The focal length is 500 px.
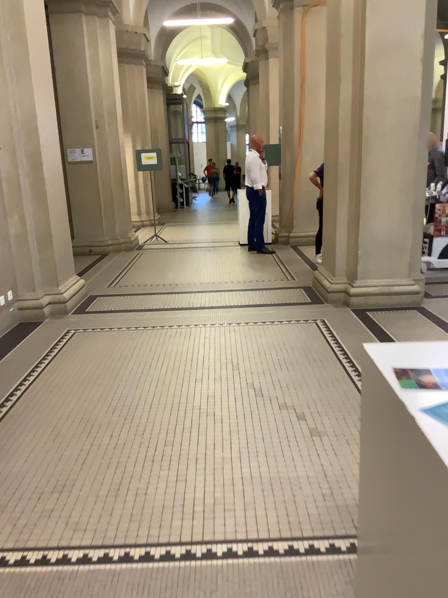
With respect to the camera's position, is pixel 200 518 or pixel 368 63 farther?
pixel 368 63

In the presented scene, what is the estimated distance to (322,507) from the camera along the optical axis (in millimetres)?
2150

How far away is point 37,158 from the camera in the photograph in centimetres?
483

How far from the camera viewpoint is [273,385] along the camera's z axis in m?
3.35

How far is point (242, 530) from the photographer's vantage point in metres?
2.03

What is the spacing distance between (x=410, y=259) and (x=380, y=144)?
3.84 ft

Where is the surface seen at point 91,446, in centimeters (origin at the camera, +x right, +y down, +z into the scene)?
(-71, 83, 268)

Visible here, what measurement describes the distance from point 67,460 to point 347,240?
11.3 feet

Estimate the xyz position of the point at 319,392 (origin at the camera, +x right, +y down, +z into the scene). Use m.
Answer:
(0.63, 0.65, 3.23)

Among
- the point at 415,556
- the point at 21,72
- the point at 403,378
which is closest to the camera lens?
the point at 415,556

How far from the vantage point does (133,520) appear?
2.10 metres

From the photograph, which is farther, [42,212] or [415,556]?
[42,212]

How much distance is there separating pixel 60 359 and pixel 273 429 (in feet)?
6.38

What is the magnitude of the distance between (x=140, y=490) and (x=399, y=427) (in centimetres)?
165

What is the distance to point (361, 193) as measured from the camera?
480 centimetres

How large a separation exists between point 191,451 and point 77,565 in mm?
855

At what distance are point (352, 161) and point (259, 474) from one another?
3400 mm

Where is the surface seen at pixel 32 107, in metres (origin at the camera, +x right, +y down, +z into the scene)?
(-1.82, -1.77, 4.75)

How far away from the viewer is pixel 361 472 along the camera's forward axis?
48.7 inches

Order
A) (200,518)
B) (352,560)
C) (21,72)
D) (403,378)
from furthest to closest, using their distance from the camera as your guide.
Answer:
(21,72)
(200,518)
(352,560)
(403,378)

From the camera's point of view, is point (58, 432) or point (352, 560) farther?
point (58, 432)

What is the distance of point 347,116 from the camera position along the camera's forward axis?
473cm

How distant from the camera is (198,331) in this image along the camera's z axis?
4.49 meters
